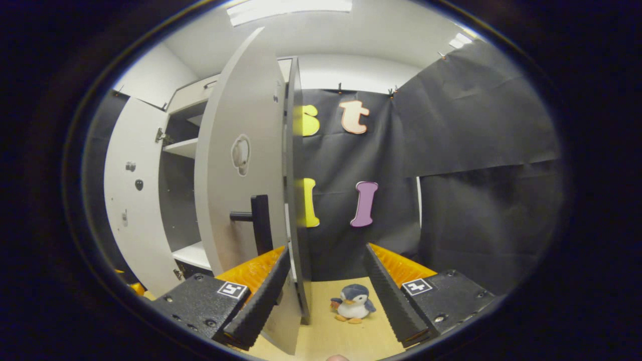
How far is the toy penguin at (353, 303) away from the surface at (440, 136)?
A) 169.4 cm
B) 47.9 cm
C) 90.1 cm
C
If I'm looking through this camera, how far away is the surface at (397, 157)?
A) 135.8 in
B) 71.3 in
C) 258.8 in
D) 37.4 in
D
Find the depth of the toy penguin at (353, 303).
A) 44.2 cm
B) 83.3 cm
A
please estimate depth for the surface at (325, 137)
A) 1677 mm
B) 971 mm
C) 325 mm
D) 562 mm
B
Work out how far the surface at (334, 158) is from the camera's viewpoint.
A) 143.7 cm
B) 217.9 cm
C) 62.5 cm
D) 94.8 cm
D
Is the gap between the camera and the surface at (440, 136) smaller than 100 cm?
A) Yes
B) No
A
